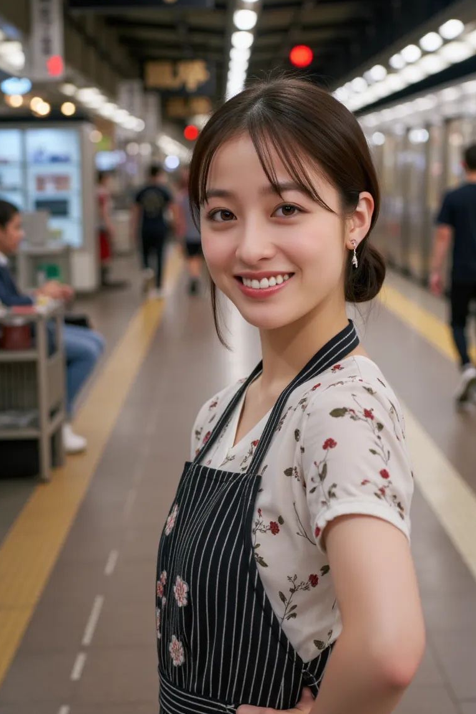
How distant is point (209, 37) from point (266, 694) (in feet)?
52.8

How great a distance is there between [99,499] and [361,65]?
11168 millimetres

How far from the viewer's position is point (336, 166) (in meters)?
1.11

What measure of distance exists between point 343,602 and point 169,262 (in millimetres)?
18417

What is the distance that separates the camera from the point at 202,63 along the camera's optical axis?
1468cm

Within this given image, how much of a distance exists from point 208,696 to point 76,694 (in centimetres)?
205

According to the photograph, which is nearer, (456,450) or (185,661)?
(185,661)

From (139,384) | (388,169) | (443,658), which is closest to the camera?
(443,658)

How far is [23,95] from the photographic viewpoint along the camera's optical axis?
13.3 meters

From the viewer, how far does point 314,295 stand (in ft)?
3.70

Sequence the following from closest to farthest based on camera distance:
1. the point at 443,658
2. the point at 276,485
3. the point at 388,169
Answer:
the point at 276,485 < the point at 443,658 < the point at 388,169

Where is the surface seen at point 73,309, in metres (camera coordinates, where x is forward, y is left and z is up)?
(12.16, 2.01, 0.58)

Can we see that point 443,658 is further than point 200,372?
No

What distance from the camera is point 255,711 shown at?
3.54 ft

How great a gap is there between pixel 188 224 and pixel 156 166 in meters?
0.89

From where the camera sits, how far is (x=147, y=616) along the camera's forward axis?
3548 mm

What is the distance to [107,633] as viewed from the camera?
342 cm

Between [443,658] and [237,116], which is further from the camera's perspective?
[443,658]

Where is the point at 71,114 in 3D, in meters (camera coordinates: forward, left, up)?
(12.86, 2.16, 3.15)

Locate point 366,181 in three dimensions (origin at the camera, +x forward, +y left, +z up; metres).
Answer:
(1.17, -0.15, 0.21)

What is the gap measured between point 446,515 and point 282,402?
3604 millimetres

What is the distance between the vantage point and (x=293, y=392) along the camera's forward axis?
3.65 feet

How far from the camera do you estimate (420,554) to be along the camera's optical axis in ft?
13.5
